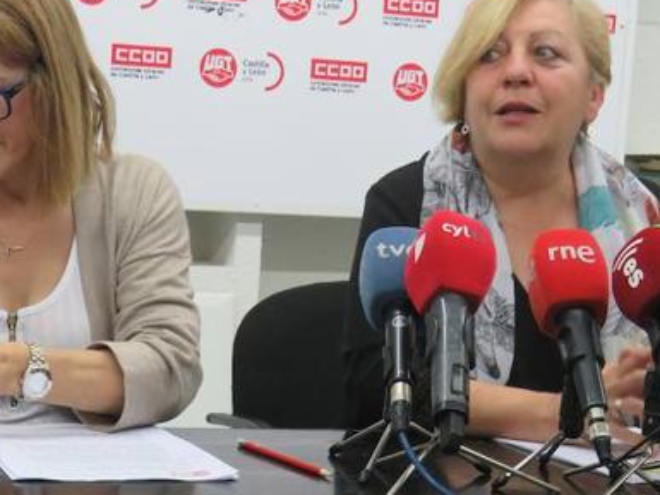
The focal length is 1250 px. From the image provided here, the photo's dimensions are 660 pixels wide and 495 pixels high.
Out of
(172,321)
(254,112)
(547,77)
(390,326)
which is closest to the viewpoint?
(390,326)

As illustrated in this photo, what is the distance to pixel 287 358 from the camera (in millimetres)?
2331

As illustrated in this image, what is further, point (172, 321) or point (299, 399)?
point (299, 399)

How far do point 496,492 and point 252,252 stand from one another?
1893 mm

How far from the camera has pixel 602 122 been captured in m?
3.26

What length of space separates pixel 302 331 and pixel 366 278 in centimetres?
111

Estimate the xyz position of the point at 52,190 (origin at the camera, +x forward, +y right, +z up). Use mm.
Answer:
(1807, -404, 82)

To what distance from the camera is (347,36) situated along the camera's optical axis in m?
3.11

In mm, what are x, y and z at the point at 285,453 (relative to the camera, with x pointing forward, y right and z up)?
(1478, -53, -244)

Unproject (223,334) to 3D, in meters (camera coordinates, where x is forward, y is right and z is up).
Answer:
(3.09, -0.26, -0.22)

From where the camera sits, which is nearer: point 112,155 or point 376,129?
point 112,155

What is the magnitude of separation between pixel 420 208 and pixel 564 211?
28 cm

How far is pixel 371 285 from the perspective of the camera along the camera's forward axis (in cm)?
124

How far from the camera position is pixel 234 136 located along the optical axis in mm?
3060

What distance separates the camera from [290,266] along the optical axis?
11.2 feet

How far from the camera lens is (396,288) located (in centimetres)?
122

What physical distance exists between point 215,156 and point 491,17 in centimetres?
113

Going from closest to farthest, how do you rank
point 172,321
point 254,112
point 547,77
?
1. point 172,321
2. point 547,77
3. point 254,112

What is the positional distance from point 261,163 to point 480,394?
5.02 feet

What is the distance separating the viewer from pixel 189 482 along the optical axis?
1.29 m

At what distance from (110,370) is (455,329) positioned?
0.64 metres

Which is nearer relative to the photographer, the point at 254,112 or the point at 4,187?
the point at 4,187

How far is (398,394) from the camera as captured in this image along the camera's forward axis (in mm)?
1126
